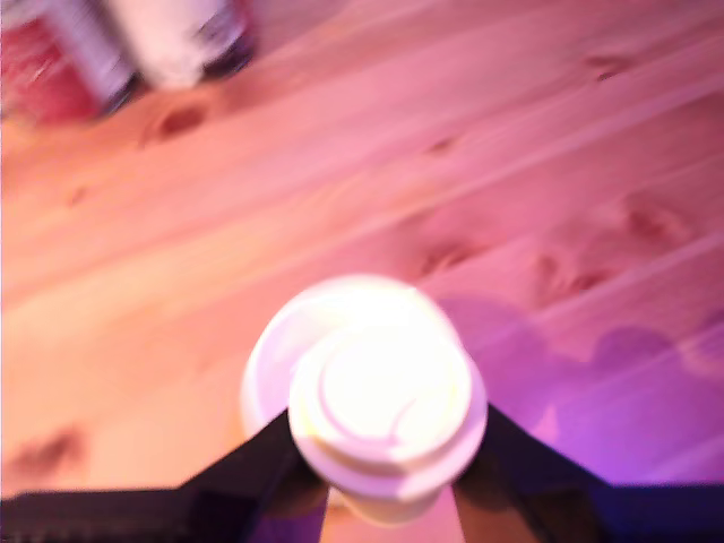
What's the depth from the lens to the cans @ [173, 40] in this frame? 36.4 centimetres
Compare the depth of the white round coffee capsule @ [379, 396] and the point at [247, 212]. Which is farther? The point at [247, 212]
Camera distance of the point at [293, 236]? 32.1 centimetres
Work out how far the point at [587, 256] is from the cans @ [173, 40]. 31.5 centimetres
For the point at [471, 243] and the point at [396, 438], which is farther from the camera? The point at [471, 243]
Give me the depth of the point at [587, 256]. 29.9 centimetres
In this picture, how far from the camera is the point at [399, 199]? 33.0 centimetres
